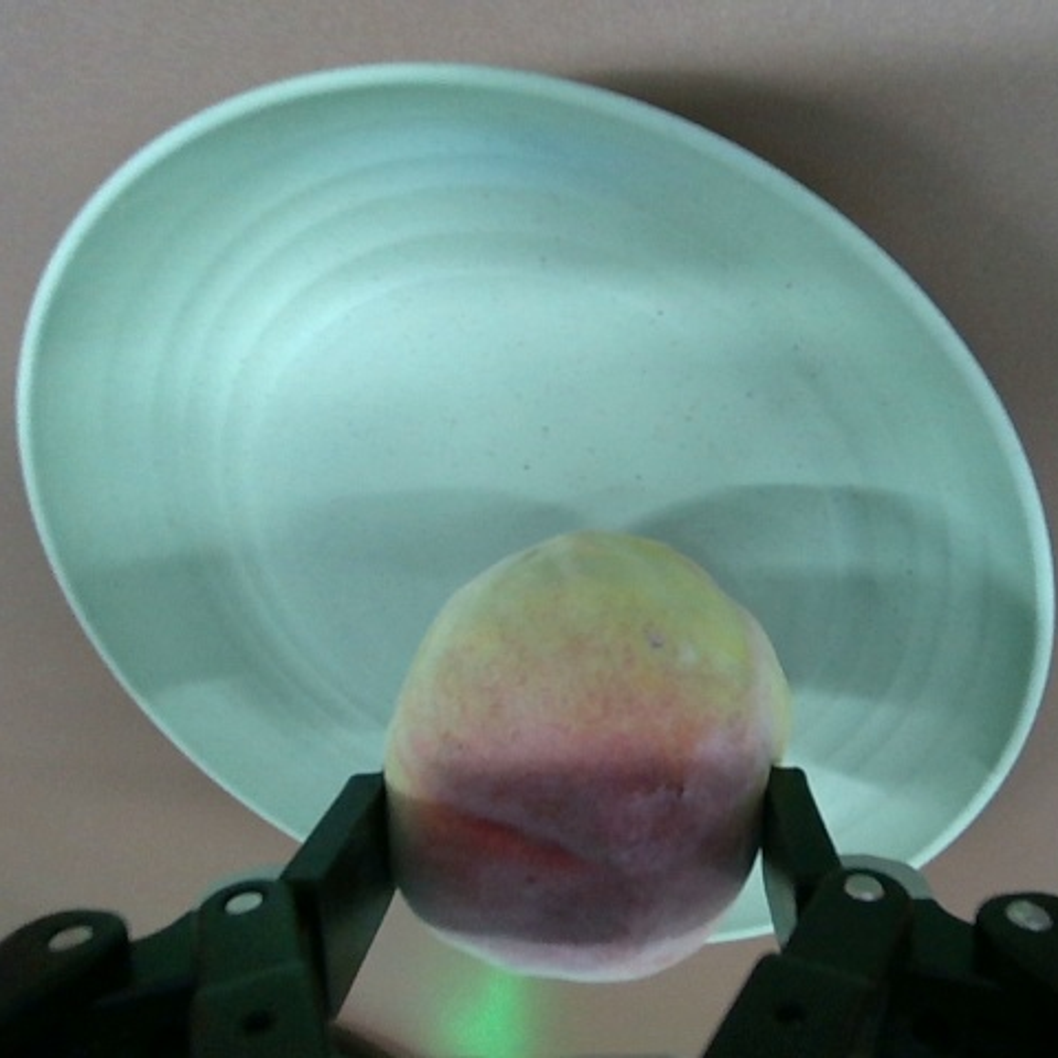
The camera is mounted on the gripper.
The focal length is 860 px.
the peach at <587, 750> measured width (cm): 6.2
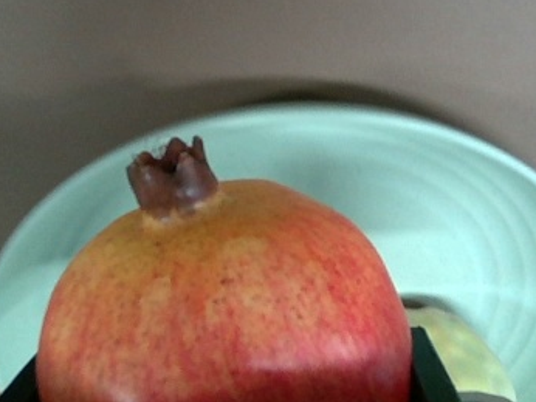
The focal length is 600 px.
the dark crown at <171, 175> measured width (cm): 1.6
